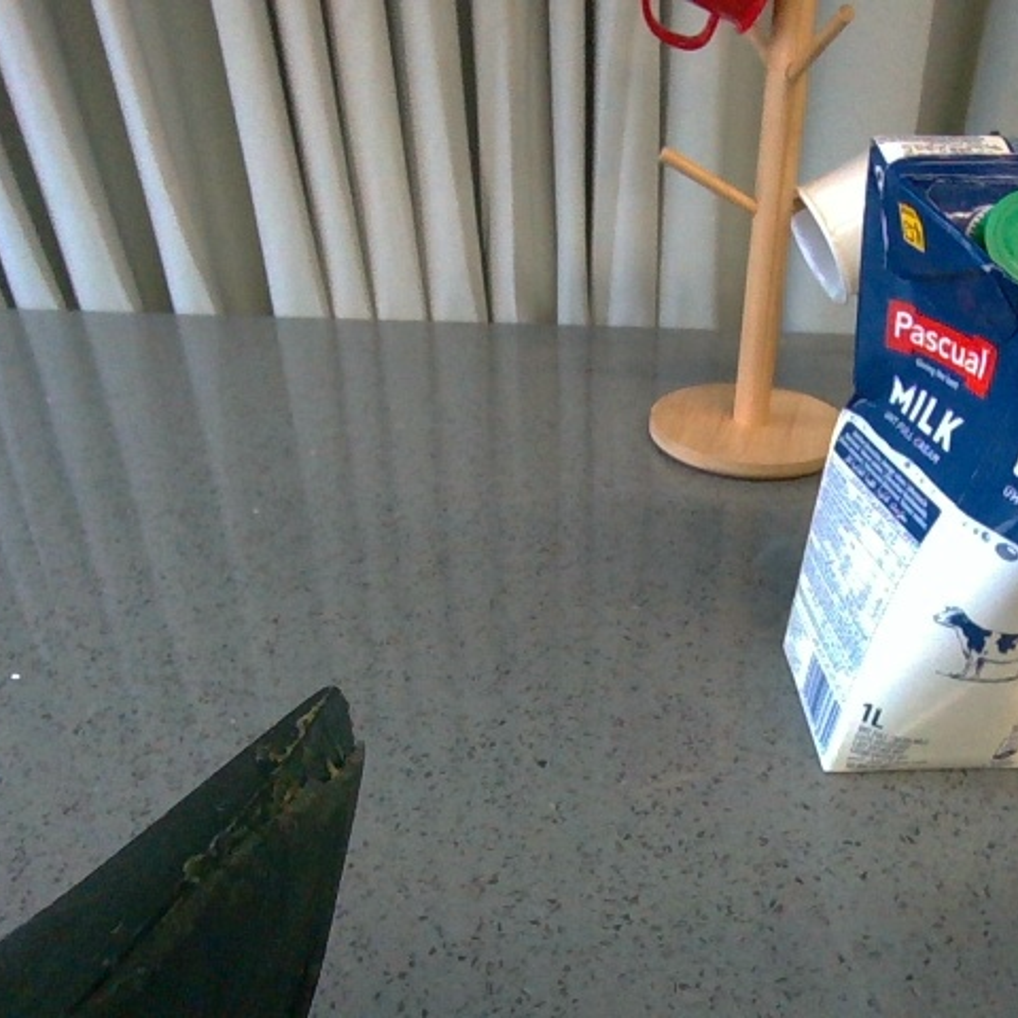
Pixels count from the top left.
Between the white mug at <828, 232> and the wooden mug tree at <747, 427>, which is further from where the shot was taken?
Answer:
the wooden mug tree
